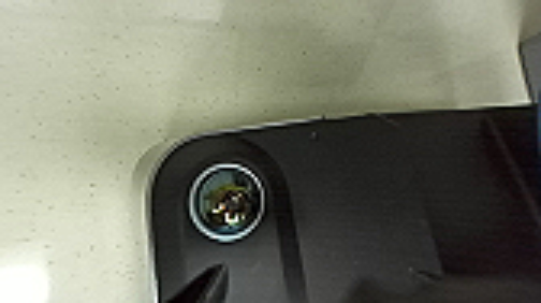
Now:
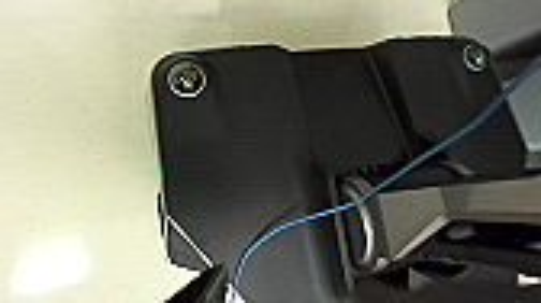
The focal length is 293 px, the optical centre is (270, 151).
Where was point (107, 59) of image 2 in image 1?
[73, 94]
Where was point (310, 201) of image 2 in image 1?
out of view
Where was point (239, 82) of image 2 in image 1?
[324, 193]
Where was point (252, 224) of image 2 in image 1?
out of view
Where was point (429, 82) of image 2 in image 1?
out of view
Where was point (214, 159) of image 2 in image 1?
out of view
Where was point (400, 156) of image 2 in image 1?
out of view
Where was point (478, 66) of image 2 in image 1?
out of view
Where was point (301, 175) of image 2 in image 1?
out of view
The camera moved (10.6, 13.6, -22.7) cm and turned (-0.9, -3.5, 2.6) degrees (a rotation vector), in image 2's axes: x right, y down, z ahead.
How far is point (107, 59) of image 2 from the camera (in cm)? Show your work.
Same point in image 1: (73, 94)
Lens distortion: small
With the camera's turn undone = (73, 94) rotated by (0.9, 3.5, -2.6) degrees = (95, 100)
Parallax in y = 100 − 59 = 41 px
Pixels from centre = 100 − 151 = -51 px
Depth = (focal length × move down − pixels from centre × move ahead) / parallax = (293 × 13.6 − (-51) × (-22.7)) / 41 = (3984.8 − 1157.7) / 41 = 2827.1 / 41 = 69.0 cm
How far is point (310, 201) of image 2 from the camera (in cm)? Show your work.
Same point in image 1: out of view, so can't triangulate
Depth ≈ 41.6 cm
